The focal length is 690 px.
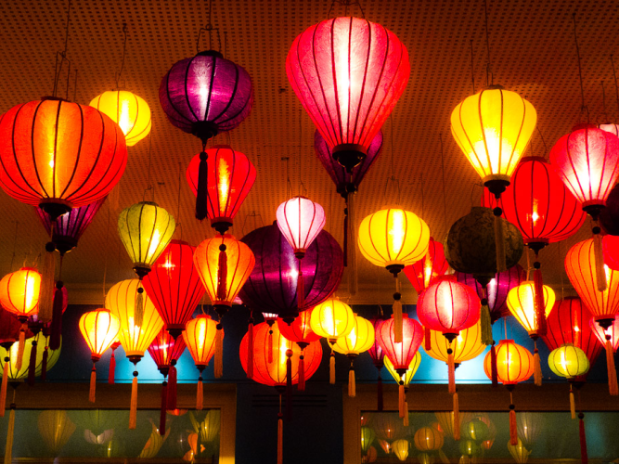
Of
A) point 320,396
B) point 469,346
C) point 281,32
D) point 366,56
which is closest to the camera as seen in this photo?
point 366,56

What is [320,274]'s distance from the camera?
346 centimetres

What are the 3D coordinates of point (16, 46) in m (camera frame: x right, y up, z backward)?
(-1.35, 0.85, -3.16)

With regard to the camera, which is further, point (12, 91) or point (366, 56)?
point (12, 91)

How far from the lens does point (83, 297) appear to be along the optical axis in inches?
244

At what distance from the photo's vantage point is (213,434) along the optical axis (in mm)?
6159

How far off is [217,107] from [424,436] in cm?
460

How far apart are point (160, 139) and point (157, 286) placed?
34.3 inches

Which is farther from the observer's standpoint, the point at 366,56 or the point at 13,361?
the point at 13,361

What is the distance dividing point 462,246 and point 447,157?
1.51 m

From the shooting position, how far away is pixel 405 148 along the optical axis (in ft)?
13.0

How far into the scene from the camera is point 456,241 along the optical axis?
2.68m

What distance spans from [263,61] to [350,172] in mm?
1216

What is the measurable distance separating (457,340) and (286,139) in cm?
173

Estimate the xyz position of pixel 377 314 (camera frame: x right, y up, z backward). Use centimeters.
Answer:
(60, -73, -609)

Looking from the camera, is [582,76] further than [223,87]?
Yes

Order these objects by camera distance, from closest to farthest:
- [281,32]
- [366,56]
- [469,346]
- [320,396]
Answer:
[366,56], [281,32], [469,346], [320,396]

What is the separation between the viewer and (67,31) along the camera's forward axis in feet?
10.0

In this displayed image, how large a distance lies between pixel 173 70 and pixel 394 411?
450 cm

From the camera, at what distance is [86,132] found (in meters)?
2.28

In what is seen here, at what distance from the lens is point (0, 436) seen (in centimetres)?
628

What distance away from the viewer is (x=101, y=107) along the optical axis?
297cm

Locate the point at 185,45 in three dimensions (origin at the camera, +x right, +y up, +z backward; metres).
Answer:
(-0.57, 0.85, -3.14)
